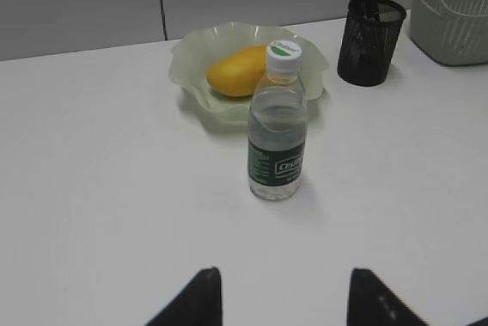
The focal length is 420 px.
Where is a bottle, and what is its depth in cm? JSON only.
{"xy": [277, 119], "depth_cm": 37.8}
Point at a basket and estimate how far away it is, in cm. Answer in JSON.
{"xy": [460, 29], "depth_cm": 60.8}
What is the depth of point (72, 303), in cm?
36.3
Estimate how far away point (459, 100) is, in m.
0.611
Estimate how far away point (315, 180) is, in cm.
48.1
